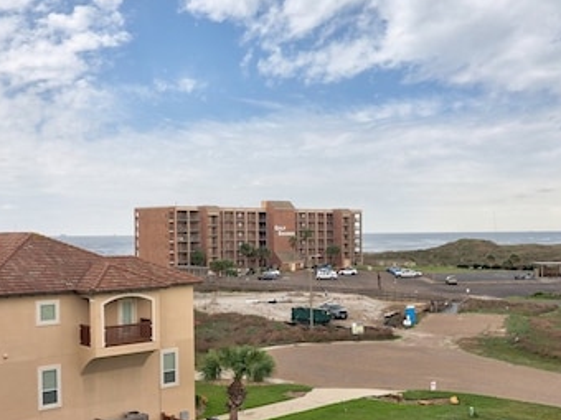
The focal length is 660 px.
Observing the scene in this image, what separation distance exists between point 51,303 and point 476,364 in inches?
1089

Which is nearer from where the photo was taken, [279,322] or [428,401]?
[428,401]

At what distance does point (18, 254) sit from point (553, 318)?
147 ft

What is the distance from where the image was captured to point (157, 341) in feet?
73.6

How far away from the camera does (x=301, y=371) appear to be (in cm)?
3938

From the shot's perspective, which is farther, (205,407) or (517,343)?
(517,343)

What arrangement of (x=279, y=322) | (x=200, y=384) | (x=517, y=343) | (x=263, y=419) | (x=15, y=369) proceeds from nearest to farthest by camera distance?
(x=15, y=369) < (x=263, y=419) < (x=200, y=384) < (x=517, y=343) < (x=279, y=322)

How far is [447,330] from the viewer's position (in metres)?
52.9

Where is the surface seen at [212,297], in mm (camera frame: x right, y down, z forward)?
(-8085, 10610, 78927)

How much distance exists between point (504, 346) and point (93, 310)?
110 feet

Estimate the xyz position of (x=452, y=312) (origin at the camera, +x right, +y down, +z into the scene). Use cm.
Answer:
(1666, 993, 6194)

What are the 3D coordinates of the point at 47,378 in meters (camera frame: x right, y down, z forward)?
(-7.34, 5.36, 21.05)

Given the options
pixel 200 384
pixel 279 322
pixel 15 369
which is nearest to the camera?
pixel 15 369

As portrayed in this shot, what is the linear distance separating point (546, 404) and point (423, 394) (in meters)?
5.91

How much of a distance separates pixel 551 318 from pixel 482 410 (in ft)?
93.3

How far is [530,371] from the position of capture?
37.8 metres

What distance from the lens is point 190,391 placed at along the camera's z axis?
80.0ft

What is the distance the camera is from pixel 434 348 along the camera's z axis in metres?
45.7

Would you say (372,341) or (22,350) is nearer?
(22,350)

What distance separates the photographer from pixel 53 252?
23388mm

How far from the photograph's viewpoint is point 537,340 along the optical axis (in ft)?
146

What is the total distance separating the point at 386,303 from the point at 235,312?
15940 millimetres

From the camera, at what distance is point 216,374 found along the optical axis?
1431 inches
